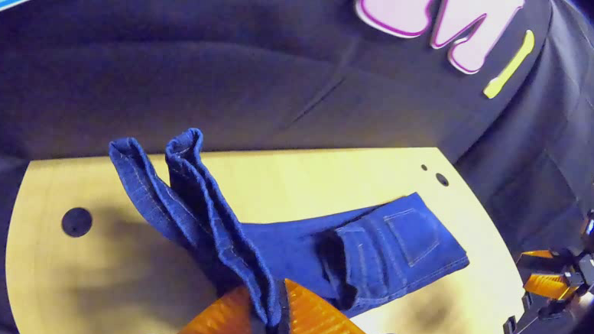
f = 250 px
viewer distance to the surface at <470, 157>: 871 mm.
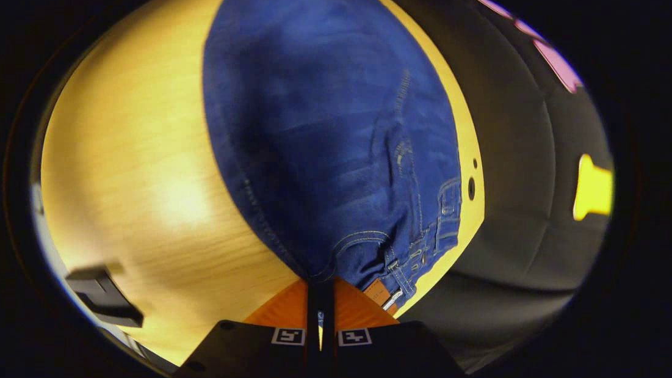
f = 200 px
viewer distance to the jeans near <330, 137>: 132 mm.
